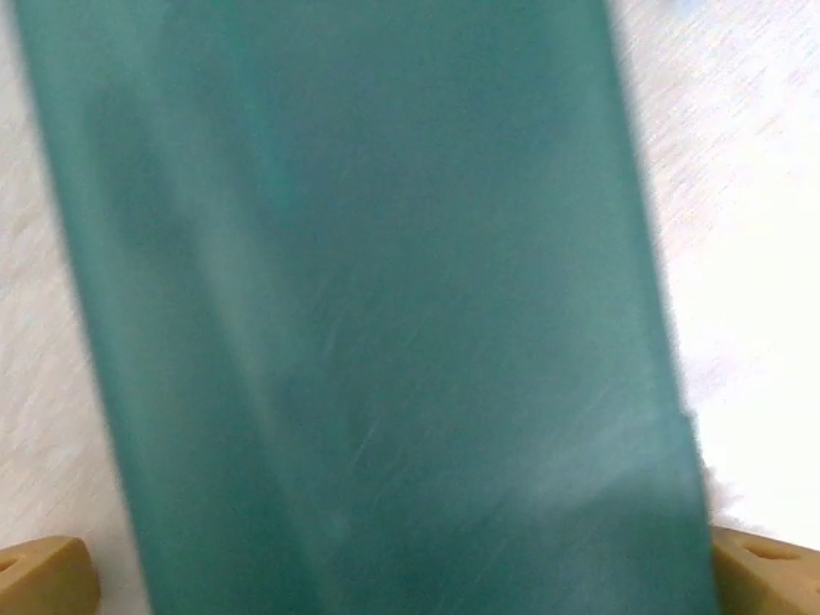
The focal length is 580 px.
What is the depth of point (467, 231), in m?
0.086
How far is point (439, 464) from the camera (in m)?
0.085
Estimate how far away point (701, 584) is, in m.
0.083
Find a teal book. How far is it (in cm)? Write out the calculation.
Location: (374, 367)
Edges: (104, 406), (661, 292)
Size in pixels = √((661 − 104)² + (406 − 292)²) = 569 px
Real size ≈ 8.8 cm
Depth = focal length × real size / size in pixels = 580 × 8.8 / 569 = 9.0 cm
